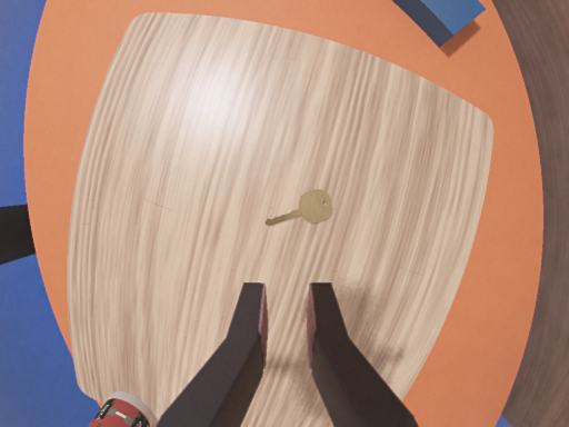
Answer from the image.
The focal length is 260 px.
[request] Say whether the key is left of the gripper. Yes or no?
[reply] No.
[request] In this wrist-cam shot, is the spot at pixel x=319, y=230 on the left or the right side of the fingers?
[reply] right
[request] up or down, end-effector frame, gripper line to the spot at pixel x=338, y=23, how far
[cm] Just the number. Count down as positive.
[reply] -14.8
[request] Before grasping the spot at pixel x=261, y=101, what lateral and vertical alignment move is needed in cm? Just the number. Positive means right and down.
[reply] -2.2, -6.4
[request] The spot at pixel x=338, y=23: left or right of the hand?
[reply] right
[request] What's the camera depth reading for the spot at pixel x=338, y=23 in cm? Just the number.
[reply] 20.8
